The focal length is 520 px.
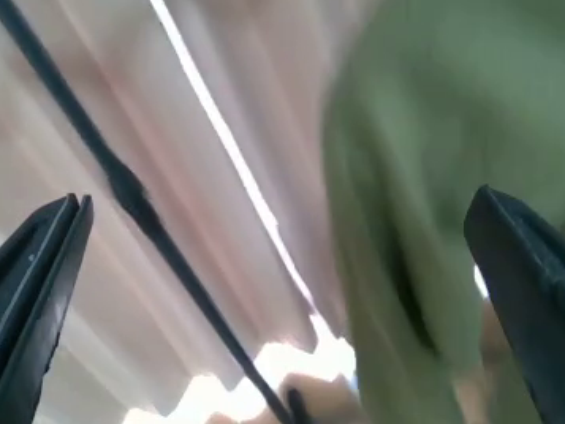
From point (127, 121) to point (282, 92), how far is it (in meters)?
0.227

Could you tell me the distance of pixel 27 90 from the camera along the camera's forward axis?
63.3 centimetres

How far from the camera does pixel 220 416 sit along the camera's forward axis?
45.65 inches

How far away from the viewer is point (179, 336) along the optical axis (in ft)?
3.246

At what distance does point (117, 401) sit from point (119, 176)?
0.737m

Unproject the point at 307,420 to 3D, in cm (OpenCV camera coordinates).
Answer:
(5.2, 44.9, 109.7)

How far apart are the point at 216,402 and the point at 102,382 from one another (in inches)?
11.11

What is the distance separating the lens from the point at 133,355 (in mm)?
989

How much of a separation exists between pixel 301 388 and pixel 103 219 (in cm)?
62.5

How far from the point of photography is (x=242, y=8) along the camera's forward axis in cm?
67.0

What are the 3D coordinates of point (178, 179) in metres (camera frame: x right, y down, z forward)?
(-0.164, -0.050, 0.789)

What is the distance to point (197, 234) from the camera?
868mm

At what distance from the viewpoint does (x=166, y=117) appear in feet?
2.353

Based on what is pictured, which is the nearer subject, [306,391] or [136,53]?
[136,53]

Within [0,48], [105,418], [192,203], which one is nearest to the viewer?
[0,48]

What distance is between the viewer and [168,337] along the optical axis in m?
0.987

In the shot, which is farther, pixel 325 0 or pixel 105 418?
pixel 105 418

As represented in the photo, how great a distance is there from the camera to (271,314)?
1037 mm

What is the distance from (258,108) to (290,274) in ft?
1.140

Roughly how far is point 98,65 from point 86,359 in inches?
22.75

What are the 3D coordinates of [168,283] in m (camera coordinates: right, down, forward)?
(-0.205, 0.128, 0.899)

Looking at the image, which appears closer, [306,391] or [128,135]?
[128,135]

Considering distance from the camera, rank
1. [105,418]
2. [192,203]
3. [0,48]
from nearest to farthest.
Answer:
[0,48]
[192,203]
[105,418]
